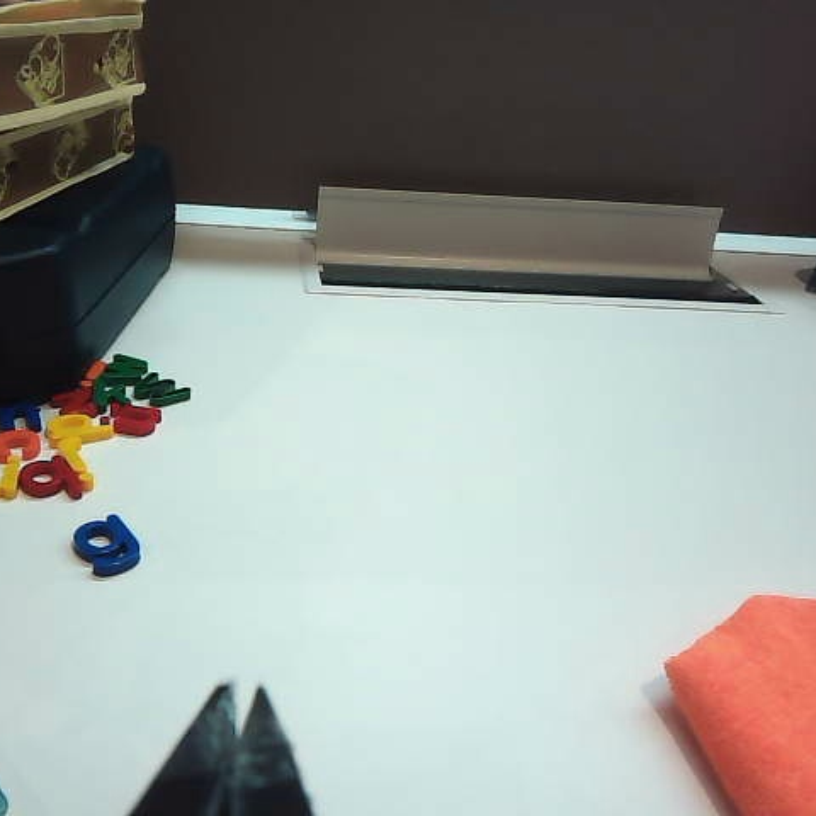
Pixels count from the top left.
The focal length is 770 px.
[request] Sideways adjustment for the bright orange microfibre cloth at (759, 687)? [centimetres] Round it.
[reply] right 16 cm
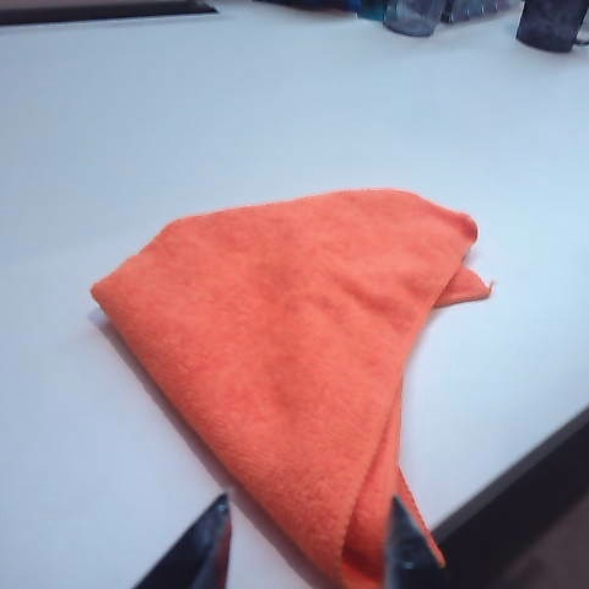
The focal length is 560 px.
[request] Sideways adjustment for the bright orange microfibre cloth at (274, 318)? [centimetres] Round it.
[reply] left 3 cm
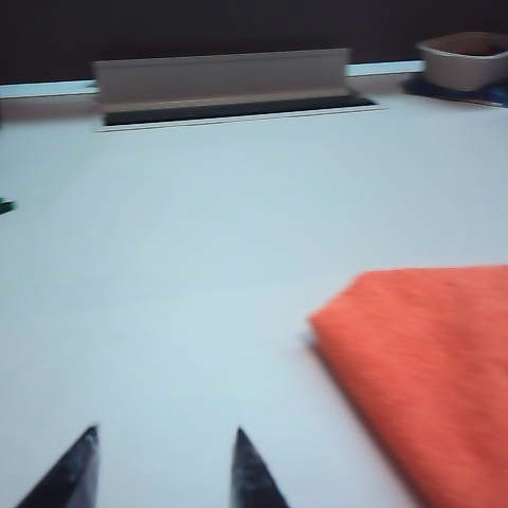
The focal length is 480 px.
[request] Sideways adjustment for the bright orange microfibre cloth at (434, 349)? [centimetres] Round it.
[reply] right 13 cm
